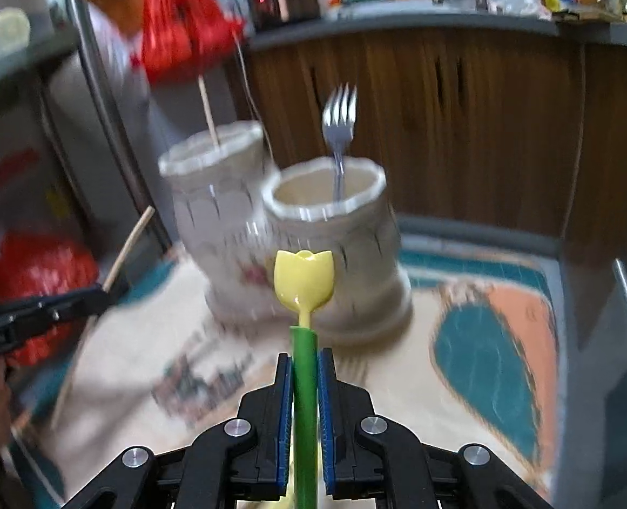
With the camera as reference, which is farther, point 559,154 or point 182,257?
point 559,154

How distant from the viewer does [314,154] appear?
47.19 inches

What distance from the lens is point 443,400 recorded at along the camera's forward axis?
7.67 inches

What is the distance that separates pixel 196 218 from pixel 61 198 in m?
0.605

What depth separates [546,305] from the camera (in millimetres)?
238

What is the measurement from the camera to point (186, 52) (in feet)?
2.697

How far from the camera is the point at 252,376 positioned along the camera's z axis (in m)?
0.243

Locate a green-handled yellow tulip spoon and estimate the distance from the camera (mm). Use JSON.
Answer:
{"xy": [304, 276], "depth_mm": 136}

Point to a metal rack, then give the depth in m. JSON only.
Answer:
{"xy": [95, 68], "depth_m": 0.405}

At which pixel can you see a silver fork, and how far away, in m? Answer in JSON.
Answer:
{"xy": [340, 133], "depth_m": 0.229}

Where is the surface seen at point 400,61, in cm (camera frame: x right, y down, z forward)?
(26.0, -58.0, 84.8)

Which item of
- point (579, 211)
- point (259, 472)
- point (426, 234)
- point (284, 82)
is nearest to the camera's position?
point (259, 472)

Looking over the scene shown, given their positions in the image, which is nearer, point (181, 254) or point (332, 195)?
point (332, 195)

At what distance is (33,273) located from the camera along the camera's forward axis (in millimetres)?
405

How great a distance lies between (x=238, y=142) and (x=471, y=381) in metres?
0.227

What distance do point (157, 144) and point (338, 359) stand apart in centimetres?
96.4

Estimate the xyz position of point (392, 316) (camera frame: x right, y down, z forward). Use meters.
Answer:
(0.059, 0.045, 0.237)

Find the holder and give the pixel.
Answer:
(341, 259)

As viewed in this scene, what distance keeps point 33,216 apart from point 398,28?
1.038 meters

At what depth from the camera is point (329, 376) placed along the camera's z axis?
0.101 metres

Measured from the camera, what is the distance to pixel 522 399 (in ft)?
0.581
